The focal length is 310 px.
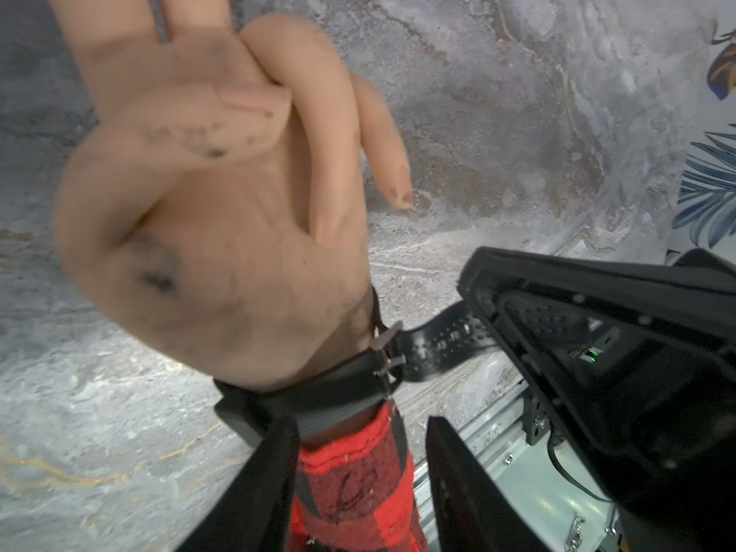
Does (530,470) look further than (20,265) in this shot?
Yes

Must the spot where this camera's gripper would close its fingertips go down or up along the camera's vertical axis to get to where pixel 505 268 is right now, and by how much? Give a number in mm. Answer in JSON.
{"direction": "up", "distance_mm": 49}

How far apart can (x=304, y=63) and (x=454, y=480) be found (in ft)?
0.34

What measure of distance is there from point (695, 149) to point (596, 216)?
29.6 cm

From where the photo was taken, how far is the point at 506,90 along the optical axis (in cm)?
19.7

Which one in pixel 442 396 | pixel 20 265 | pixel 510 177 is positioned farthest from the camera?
pixel 442 396

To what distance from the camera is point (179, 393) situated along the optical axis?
0.452 feet

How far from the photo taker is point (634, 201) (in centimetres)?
34.9

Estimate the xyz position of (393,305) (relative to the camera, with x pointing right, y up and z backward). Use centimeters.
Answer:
(1.5, -1.7, -19.3)

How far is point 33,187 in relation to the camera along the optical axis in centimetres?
9.6

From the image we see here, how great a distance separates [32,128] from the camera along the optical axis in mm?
92

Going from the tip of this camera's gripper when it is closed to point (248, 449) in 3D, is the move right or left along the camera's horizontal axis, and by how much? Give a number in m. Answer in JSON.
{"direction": "left", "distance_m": 0.061}

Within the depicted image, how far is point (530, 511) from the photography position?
13.72 inches

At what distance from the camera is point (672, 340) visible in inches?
3.32

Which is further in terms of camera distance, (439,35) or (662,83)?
(662,83)

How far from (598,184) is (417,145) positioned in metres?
0.23

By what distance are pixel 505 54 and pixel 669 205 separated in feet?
1.27

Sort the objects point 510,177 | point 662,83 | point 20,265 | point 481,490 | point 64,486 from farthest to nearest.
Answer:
point 662,83 > point 510,177 > point 64,486 > point 20,265 > point 481,490

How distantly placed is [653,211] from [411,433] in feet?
1.31

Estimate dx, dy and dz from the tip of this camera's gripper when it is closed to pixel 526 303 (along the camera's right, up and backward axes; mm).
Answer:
(56, 38, -11)

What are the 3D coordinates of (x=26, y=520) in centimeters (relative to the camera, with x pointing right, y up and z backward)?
(-13.1, -8.8, -12.0)

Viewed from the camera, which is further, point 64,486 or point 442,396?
point 442,396

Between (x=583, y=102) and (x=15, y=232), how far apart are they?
1.136 feet

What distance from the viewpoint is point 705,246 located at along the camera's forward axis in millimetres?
465

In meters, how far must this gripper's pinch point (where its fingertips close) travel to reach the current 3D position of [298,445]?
0.02

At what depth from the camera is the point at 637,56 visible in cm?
27.5

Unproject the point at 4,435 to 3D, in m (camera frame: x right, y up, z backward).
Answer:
(-0.129, -0.053, -0.109)
